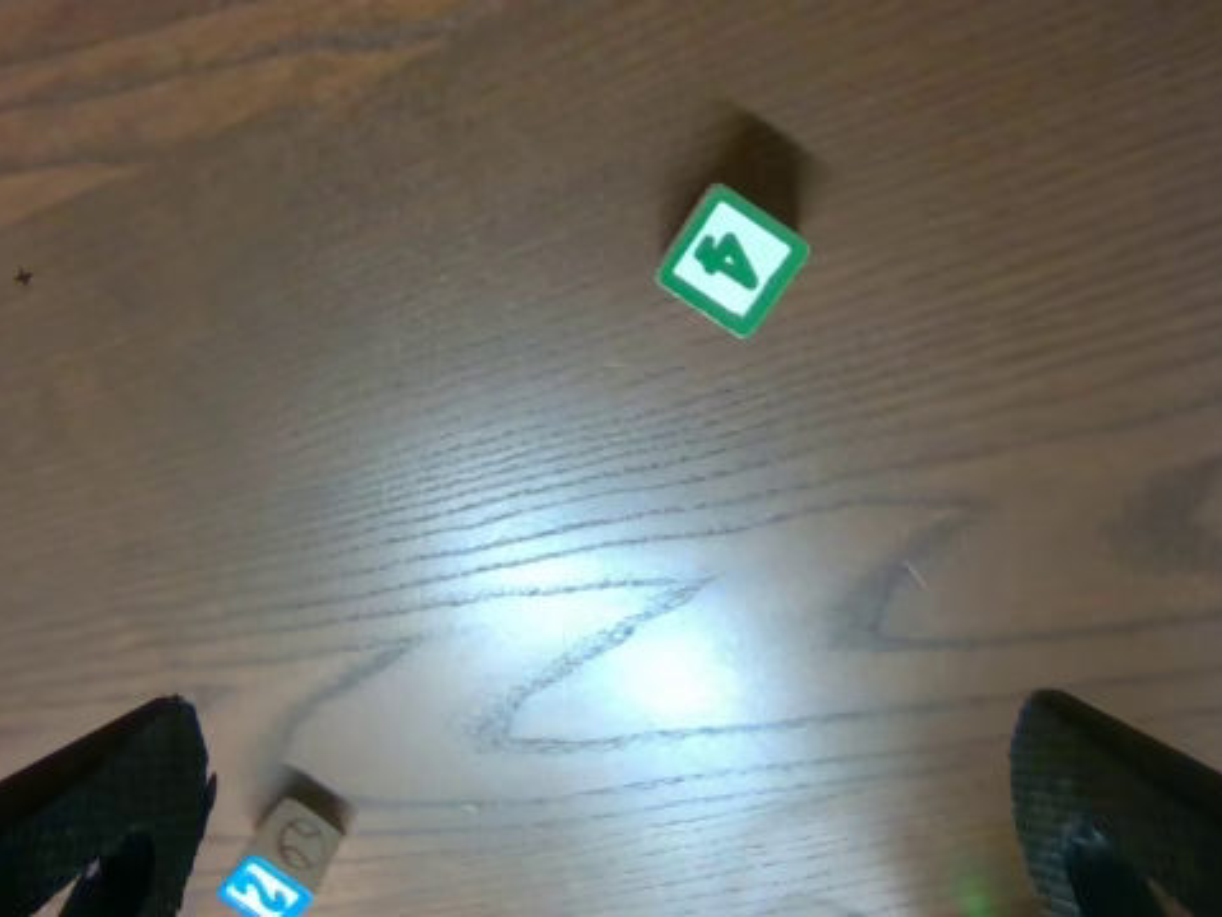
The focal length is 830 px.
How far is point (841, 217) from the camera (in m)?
0.235
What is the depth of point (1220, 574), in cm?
25.6
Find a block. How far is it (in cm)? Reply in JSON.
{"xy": [737, 255], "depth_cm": 21.2}
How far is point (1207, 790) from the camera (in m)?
0.070
